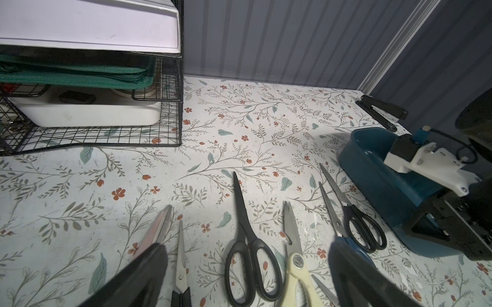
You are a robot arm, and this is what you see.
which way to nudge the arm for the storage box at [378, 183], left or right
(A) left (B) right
B
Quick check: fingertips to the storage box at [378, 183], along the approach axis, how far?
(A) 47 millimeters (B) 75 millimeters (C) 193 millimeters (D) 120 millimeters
C
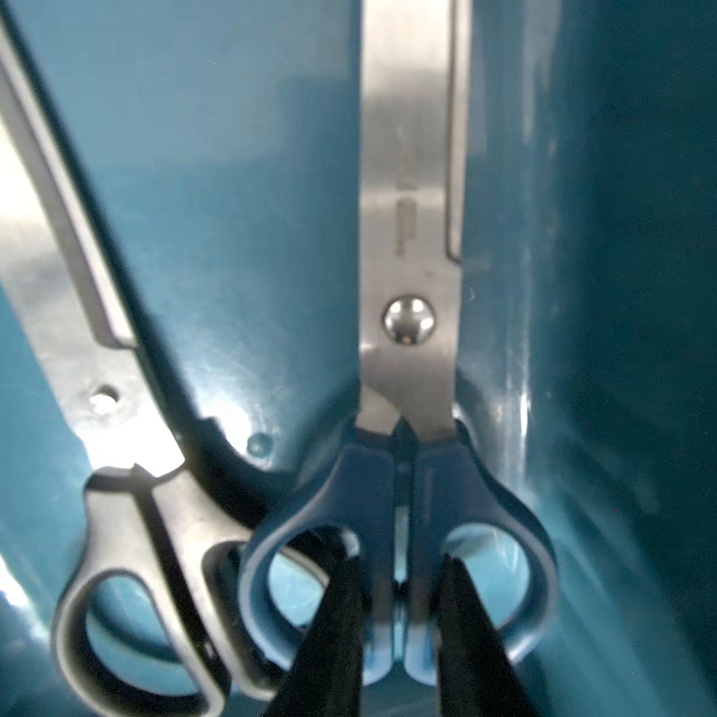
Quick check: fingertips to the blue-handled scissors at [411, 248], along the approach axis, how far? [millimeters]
12 millimeters
